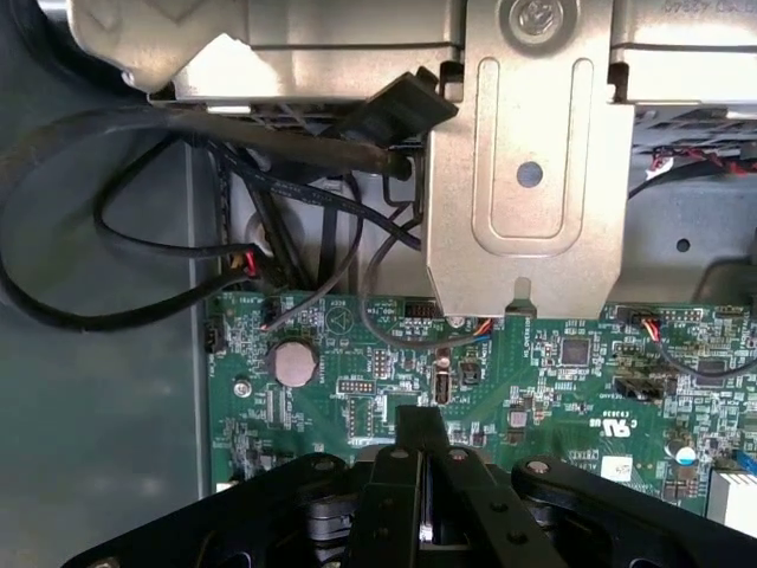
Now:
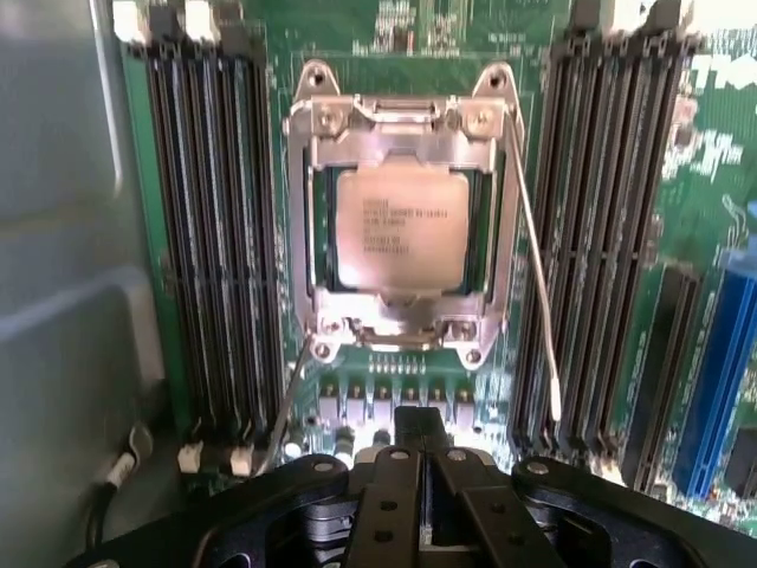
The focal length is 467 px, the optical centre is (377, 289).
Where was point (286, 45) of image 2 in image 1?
hidden
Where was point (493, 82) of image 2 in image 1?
hidden
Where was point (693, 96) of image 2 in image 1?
hidden
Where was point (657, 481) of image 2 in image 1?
out of view
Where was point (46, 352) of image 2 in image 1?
out of view
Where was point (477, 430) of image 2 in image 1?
out of view
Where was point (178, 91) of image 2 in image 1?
hidden
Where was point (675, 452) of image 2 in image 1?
out of view
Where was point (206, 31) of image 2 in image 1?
hidden
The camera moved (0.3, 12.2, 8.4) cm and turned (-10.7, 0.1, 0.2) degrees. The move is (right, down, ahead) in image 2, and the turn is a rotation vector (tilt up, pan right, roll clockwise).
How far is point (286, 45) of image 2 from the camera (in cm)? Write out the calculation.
Match in image 1: hidden, so can't triangulate
Depth ≈ 14.3 cm
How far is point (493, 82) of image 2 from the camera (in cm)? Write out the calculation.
Match in image 1: hidden, so can't triangulate
Depth ≈ 14.3 cm
